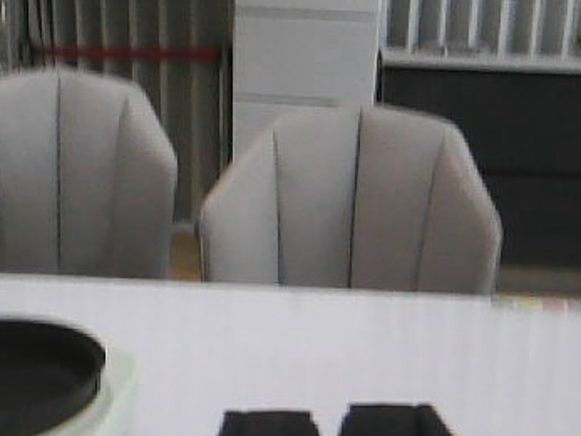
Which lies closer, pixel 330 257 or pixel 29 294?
pixel 29 294

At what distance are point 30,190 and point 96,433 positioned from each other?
139.7 centimetres

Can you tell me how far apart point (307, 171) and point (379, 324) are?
57.9 cm

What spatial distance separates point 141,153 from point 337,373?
3.683 feet

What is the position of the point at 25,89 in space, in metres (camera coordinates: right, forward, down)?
(-0.562, 1.785, -0.271)

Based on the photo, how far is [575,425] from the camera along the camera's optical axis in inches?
24.60

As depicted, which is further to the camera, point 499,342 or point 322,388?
point 499,342

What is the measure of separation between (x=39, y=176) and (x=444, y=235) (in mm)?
932

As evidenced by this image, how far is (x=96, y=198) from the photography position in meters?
1.791

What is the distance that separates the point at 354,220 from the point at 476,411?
0.750 metres

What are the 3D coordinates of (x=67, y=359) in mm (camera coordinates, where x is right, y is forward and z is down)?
(-148, 551, 94)

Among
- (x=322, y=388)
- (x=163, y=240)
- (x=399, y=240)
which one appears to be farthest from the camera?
(x=163, y=240)

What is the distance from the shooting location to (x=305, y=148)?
137.3 centimetres

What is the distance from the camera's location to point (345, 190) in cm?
137.8

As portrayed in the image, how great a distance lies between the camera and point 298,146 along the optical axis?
4.499ft

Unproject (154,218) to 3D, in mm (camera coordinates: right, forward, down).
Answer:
(-282, 1724, 2)

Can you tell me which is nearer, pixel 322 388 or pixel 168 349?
pixel 322 388

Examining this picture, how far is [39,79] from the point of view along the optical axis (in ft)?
5.944

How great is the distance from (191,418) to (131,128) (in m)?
1.229

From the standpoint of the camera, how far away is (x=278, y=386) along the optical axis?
67.2 centimetres

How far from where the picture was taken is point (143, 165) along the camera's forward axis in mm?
1732

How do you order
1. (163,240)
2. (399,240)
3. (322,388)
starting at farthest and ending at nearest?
1. (163,240)
2. (399,240)
3. (322,388)

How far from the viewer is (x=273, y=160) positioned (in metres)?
1.359
